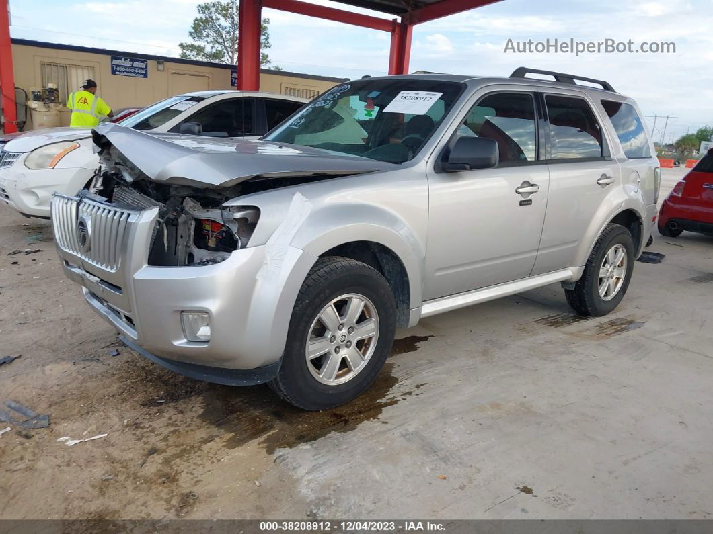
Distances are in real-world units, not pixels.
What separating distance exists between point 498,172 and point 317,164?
140 centimetres

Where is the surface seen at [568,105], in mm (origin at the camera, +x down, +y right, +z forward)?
(-1252, 1639, 4391)

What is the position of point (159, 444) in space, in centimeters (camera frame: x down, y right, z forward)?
(87, -96, 278)

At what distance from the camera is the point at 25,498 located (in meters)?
2.37

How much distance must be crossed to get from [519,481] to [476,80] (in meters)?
2.49

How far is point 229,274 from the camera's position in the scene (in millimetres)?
2506

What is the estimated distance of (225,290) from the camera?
2.50 m

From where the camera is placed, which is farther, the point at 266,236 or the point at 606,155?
the point at 606,155

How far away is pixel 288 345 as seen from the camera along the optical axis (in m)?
2.78

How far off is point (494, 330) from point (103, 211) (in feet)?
9.90

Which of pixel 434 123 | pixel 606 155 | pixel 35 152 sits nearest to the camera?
pixel 434 123

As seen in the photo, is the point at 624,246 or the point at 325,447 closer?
the point at 325,447

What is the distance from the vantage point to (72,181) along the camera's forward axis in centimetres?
612

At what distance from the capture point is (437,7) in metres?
14.9

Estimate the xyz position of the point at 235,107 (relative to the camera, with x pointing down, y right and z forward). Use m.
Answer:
(-1.99, -1.51, 7.05)

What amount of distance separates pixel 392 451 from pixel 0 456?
1.84 m

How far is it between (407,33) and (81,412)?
51.5ft

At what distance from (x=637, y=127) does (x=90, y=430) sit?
4909mm

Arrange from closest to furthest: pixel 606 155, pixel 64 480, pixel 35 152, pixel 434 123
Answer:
pixel 64 480 < pixel 434 123 < pixel 606 155 < pixel 35 152

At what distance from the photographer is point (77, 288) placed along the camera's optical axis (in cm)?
498

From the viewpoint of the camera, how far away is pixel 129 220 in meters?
2.62

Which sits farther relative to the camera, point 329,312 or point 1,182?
point 1,182

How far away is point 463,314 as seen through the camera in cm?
492
